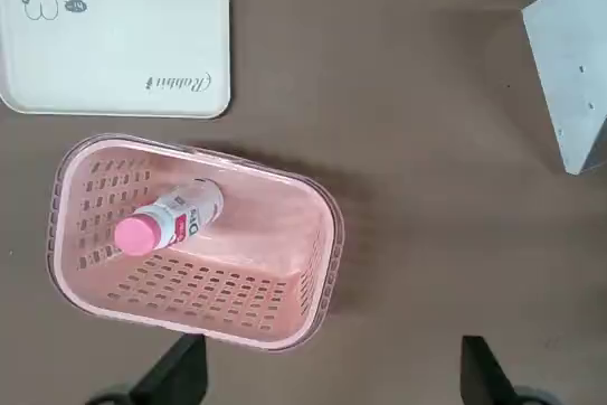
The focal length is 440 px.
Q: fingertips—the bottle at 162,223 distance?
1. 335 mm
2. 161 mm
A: 1
